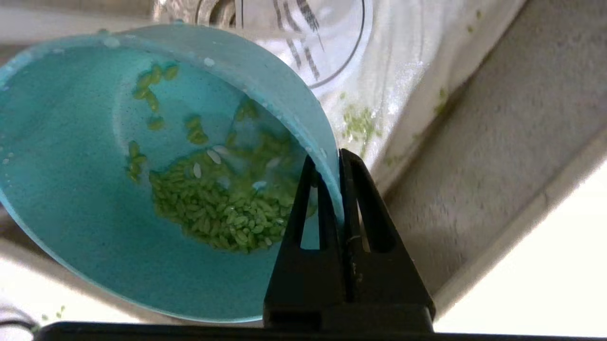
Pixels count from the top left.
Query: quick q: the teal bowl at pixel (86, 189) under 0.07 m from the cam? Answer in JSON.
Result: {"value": false}
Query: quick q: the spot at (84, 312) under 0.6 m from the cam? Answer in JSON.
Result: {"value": true}
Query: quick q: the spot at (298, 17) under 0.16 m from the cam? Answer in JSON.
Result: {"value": false}
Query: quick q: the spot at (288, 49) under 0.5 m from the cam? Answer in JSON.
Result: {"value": true}
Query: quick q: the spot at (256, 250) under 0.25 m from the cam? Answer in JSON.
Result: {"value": true}
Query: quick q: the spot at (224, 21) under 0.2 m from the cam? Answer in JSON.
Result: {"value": false}
